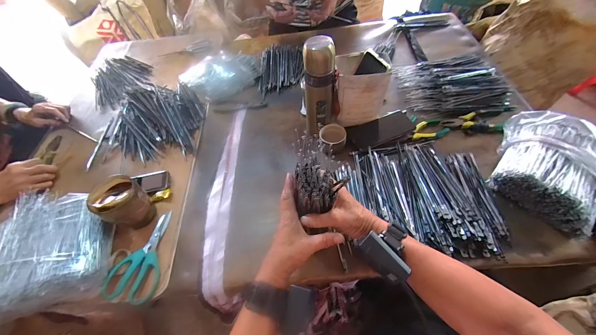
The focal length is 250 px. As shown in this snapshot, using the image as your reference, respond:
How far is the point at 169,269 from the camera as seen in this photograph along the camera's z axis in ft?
1.658

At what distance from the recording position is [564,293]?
1.095 m

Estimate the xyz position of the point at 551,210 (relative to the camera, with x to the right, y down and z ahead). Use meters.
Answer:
(0.483, 0.083, 0.478)

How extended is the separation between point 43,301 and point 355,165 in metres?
0.629

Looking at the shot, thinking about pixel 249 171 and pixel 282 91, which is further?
pixel 282 91

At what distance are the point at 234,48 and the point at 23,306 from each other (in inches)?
34.95

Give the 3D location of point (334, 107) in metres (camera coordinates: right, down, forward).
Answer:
(0.086, -0.141, 0.594)

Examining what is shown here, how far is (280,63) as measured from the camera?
82.3 centimetres

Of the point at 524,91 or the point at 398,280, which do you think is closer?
the point at 398,280

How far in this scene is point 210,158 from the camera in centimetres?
65.0

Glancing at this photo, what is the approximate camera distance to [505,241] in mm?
474

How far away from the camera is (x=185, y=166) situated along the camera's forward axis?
65.4 centimetres

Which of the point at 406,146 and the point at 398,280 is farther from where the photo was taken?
the point at 406,146

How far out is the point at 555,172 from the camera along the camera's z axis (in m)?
0.464

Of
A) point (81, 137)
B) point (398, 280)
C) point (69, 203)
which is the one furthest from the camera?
point (81, 137)

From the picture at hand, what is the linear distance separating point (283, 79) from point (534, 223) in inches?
28.17

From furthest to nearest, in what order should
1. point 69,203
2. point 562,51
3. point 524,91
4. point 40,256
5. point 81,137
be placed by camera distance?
point 524,91 > point 562,51 > point 81,137 > point 69,203 > point 40,256

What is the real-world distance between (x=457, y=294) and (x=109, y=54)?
1.345 m

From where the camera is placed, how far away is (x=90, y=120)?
79.9 centimetres

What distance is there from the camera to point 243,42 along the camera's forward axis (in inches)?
38.27

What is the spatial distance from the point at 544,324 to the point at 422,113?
523 mm

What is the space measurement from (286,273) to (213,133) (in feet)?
1.554

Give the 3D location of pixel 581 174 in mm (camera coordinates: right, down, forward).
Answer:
(528, 13, 468)
